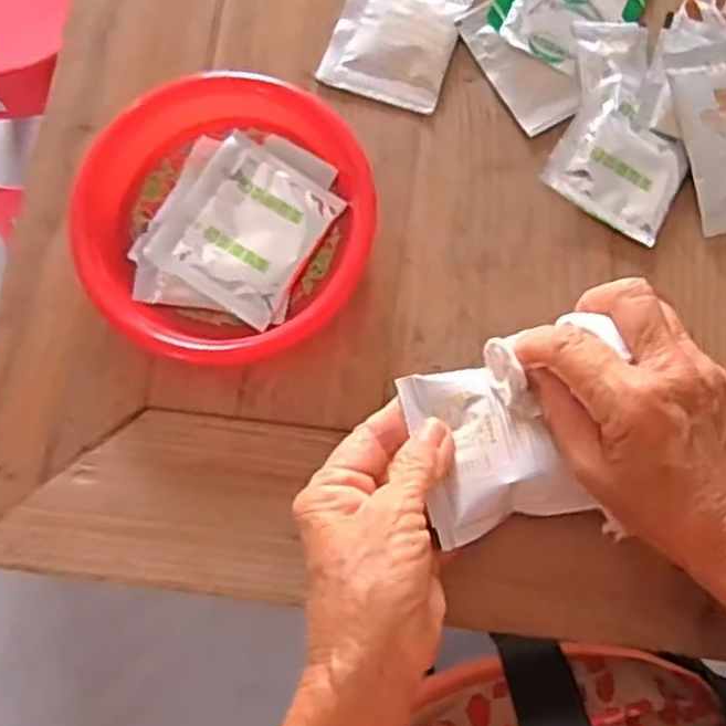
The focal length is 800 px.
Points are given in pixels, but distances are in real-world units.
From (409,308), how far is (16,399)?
0.648ft

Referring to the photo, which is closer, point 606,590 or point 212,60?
point 606,590

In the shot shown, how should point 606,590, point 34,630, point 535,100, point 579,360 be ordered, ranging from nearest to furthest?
point 579,360
point 606,590
point 535,100
point 34,630

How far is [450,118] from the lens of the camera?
0.409 meters

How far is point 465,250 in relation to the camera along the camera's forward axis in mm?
399

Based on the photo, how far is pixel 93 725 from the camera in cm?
121.9

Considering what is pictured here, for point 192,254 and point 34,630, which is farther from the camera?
point 34,630

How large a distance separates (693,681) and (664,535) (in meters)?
0.116

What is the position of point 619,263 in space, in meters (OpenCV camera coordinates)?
(0.129, -0.050, 0.391)

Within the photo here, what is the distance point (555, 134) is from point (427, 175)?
0.070 m

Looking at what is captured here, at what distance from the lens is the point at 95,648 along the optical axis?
1226mm

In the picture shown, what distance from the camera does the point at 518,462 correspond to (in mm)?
360

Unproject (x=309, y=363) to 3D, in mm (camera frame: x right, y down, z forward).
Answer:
(-25, -1, 397)

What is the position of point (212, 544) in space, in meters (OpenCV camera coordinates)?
(-0.069, 0.084, 0.388)

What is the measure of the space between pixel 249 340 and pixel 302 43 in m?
0.165

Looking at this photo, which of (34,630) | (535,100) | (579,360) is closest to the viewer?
(579,360)

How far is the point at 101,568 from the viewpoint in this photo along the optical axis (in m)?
0.394

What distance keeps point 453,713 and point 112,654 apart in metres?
0.961

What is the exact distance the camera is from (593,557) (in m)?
0.366

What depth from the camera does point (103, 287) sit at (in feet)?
1.299

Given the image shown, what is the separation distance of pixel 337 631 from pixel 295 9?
0.315 meters

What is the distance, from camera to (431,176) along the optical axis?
40.5cm

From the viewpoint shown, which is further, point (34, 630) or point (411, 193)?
point (34, 630)
